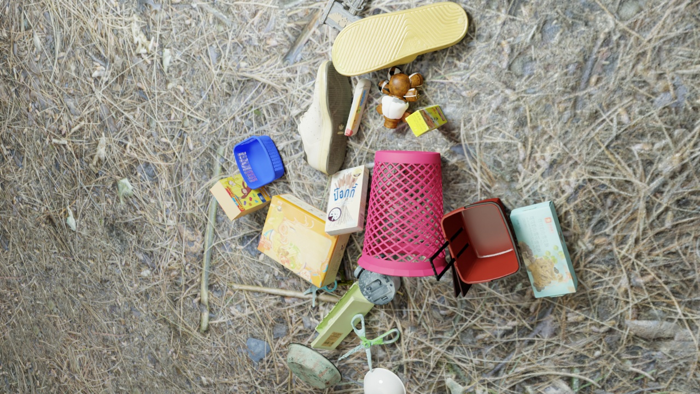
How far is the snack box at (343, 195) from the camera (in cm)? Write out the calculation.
Edge pixels: (350, 168), (343, 234)
Physical size parallel to the image plane ~ 14.3 cm
Size in pixels = sqrt((350 - 343)**2 + (234 - 168)**2) = 66 px
Focal length ~ 500 px
Distance = focal length * physical size / size in pixels = 500 * 14.3 / 66 = 108.3 cm
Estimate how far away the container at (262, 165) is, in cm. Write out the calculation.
Edge pixels: (248, 137), (269, 183)
Physical size parallel to the image plane ~ 11.9 cm
Size in pixels = sqrt((269 - 248)**2 + (183 - 137)**2) = 51 px
Distance = focal length * physical size / size in pixels = 500 * 11.9 / 51 = 116.7 cm
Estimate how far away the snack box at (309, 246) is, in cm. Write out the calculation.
Edge pixels: (265, 219), (341, 260)
Physical size parallel to the image plane ~ 20.0 cm
Size in pixels = sqrt((341 - 265)**2 + (260 - 219)**2) = 86 px
Distance = focal length * physical size / size in pixels = 500 * 20.0 / 86 = 116.3 cm
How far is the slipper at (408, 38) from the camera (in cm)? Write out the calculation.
Edge pixels: (331, 53), (468, 20)
Physical size parallel to the image plane ~ 27.1 cm
Size in pixels = sqrt((468 - 331)**2 + (53 - 20)**2) = 141 px
Distance = focal length * physical size / size in pixels = 500 * 27.1 / 141 = 96.1 cm
